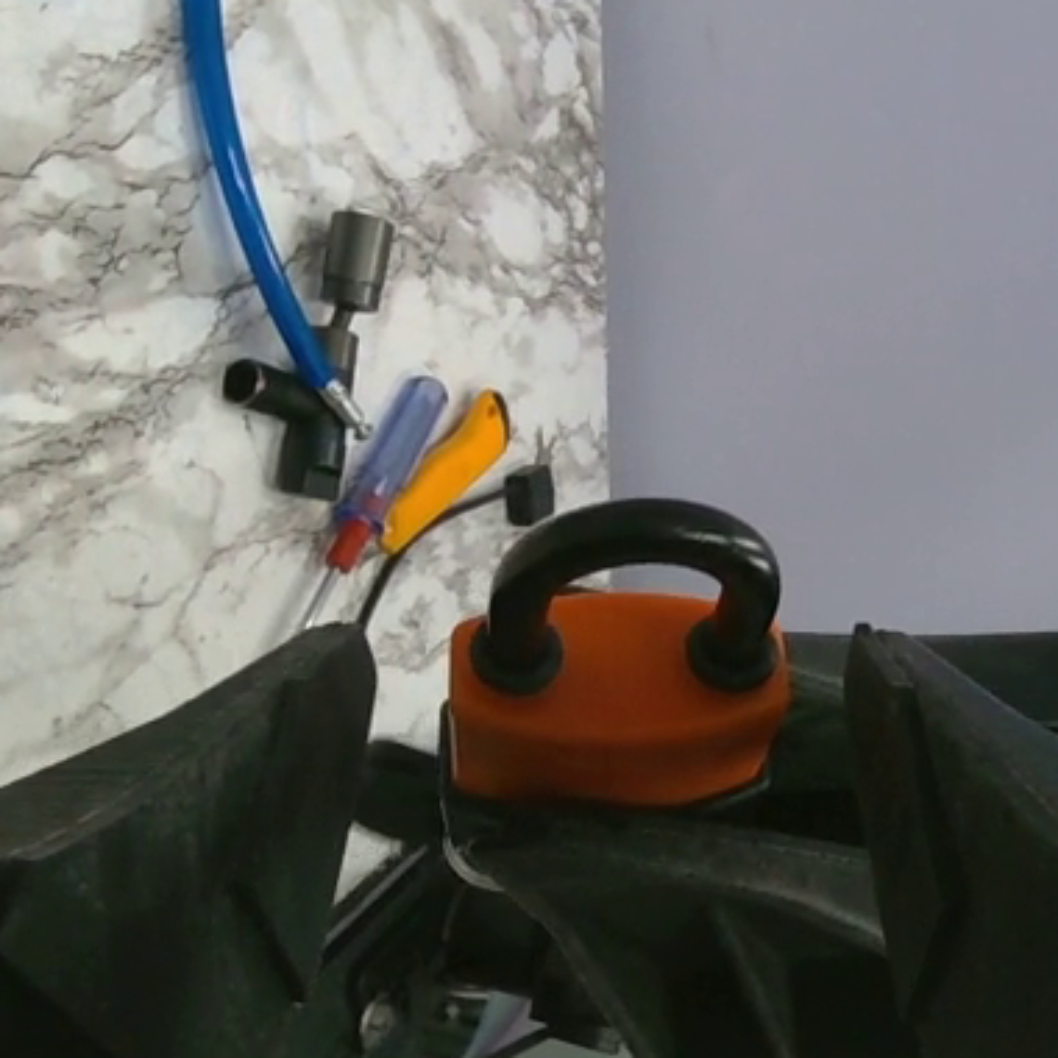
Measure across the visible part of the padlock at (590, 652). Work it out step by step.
Physical size ≈ 4.0 cm
Edges: (452, 652), (783, 652)
Apparent size = 783 − 452 = 331 px
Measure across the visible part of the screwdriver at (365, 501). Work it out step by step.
Physical size ≈ 13.8 cm
Edges: (307, 610), (433, 377)
Apparent size = √((433 − 307)² + (610 − 377)²) = 265 px
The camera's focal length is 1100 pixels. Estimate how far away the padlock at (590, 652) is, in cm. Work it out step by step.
Distance = focal length × physical size ÷ apparent size = 1100 × 4.0 ÷ 331 = 13.3 cm
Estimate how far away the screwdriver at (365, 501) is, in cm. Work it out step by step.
Distance = focal length × physical size ÷ apparent size = 1100 × 13.8 ÷ 265 = 57.3 cm
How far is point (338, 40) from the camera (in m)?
0.497
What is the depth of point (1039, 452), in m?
0.774
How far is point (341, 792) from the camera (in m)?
0.132
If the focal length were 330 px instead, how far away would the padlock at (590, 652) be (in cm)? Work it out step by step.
Distance = focal length × physical size ÷ apparent size = 330 × 4.0 ÷ 331 = 4.0 cm
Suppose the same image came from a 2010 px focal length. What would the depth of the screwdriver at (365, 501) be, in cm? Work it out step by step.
Distance = focal length × physical size ÷ apparent size = 2010 × 13.8 ÷ 265 = 104.7 cm
